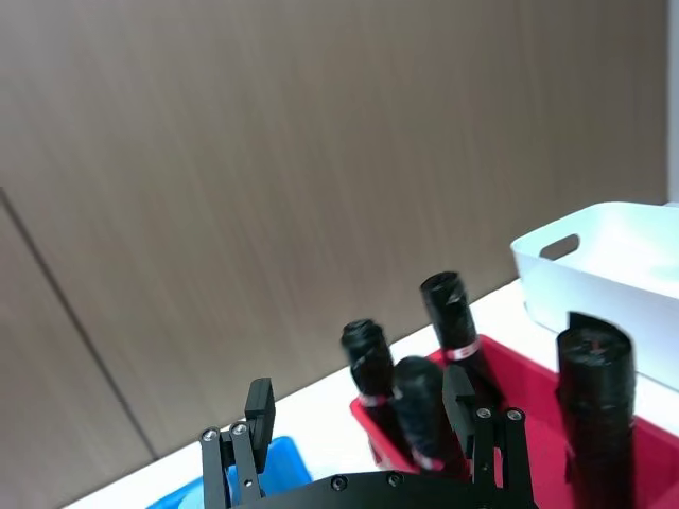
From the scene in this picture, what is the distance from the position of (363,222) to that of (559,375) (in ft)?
1.090

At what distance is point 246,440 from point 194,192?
37.7 cm

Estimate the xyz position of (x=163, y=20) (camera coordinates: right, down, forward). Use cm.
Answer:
(-18.6, -23.9, 43.4)

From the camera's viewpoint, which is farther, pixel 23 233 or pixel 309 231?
pixel 309 231

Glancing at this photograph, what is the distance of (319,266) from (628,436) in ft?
1.223

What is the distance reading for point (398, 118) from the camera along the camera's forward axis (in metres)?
0.559

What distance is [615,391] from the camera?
0.261 metres

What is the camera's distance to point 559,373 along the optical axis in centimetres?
28.6

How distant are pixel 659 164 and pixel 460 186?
45.5cm

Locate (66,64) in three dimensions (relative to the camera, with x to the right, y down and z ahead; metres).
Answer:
(-0.272, -0.183, 0.409)

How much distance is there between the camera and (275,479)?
40.1 cm

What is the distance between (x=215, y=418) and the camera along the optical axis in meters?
0.544

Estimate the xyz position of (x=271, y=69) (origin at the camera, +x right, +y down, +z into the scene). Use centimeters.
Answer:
(-8.2, -20.9, 48.5)

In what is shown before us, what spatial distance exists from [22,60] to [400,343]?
1.833ft

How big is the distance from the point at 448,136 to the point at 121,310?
0.479m

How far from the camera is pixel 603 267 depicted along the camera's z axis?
2.039 ft

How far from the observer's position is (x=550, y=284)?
20.17 inches

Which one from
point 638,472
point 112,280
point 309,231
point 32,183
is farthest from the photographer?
point 309,231

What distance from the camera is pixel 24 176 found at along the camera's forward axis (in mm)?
412

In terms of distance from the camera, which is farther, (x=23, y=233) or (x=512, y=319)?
(x=512, y=319)

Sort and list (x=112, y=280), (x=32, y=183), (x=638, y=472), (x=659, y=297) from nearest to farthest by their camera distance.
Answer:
(x=638, y=472) → (x=659, y=297) → (x=32, y=183) → (x=112, y=280)

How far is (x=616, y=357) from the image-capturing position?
0.257 metres
